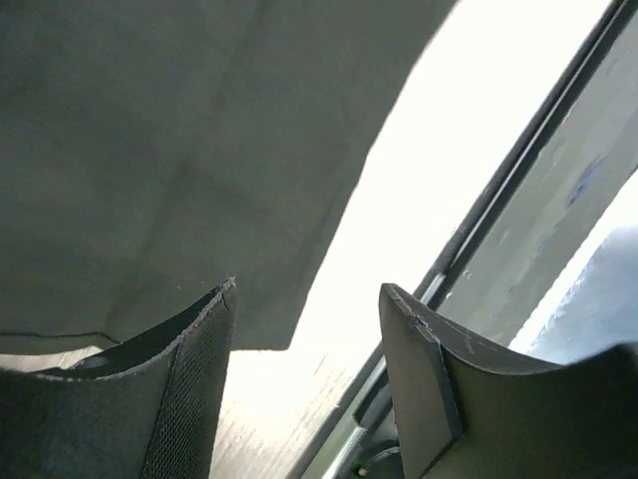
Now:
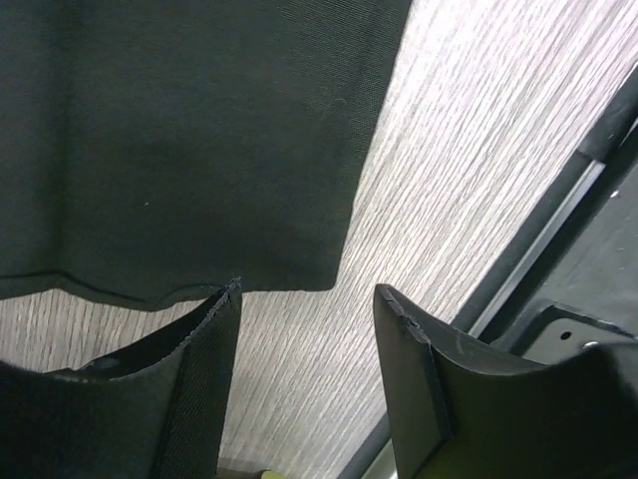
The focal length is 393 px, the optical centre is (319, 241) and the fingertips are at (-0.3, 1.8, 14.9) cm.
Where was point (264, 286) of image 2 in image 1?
[246, 345]
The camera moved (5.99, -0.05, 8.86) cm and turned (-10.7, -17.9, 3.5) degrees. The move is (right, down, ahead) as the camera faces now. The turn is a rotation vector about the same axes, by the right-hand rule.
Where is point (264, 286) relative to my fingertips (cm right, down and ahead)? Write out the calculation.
Match in image 1: (246, 345)
Lens distortion: small
With the camera's turn undone = (246, 345) rotated by (10.7, 17.9, -3.5) degrees = (375, 269)
Shift in x = 375 - 264 = 111 px
Pixels from centre = 375 - 319 = 56 px
Depth = (focal length * move right - pixels from centre * move ahead) / shift = (393 * 5.99 - 56 * 8.86) / 111 = (2354.07 - 496.16) / 111 = 1857.91 / 111 = 16.7 cm
Right of the camera = (x - centre x) * depth / focal length = (264 - 319) * 16.7 / 393 = -2.3 cm
Down from the camera = (y - centre y) * depth / focal length = (286 - 241) * 16.7 / 393 = 1.9 cm
From the fingertips = (right, down, depth) - fingertips = (-2.3, 1.9, 16.7) - (-0.3, 1.8, 14.9) = (-2.0, 0.1, 1.8) cm
Between the fingers? maybe
